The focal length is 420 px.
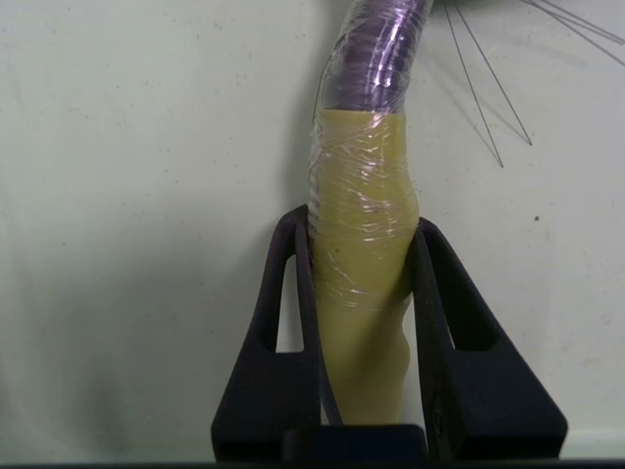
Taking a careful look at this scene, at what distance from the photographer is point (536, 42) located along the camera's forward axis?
0.118m

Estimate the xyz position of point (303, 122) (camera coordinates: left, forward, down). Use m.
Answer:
(0.002, 0.124, -0.033)

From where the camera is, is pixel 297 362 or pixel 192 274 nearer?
pixel 297 362

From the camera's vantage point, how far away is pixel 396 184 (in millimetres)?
105

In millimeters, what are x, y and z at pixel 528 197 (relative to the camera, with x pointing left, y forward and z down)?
(-68, 128, -12)

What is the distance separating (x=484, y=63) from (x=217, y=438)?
117 millimetres

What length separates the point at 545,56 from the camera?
0.389 ft

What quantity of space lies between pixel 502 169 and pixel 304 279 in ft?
0.236

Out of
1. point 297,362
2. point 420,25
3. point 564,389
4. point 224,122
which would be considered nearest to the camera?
point 297,362

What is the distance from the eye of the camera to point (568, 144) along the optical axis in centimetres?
12.4

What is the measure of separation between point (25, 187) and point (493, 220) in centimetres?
14.5

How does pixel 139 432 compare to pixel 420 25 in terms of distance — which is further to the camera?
pixel 139 432

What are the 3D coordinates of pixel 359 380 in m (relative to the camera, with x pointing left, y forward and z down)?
(-0.013, 0.115, 0.040)

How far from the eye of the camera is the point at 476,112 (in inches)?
4.82

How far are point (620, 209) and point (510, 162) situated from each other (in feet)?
0.133

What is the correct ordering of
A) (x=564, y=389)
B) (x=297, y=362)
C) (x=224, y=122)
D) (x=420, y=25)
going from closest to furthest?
(x=297, y=362)
(x=420, y=25)
(x=224, y=122)
(x=564, y=389)

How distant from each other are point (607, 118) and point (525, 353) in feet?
0.262

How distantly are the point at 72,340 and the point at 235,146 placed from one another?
0.086 m

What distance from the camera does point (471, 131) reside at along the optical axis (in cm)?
12.4

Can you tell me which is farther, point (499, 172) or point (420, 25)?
point (499, 172)

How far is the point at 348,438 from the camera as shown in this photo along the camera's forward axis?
0.200 ft

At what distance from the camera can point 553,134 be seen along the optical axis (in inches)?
4.87

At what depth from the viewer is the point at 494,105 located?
4.79 inches
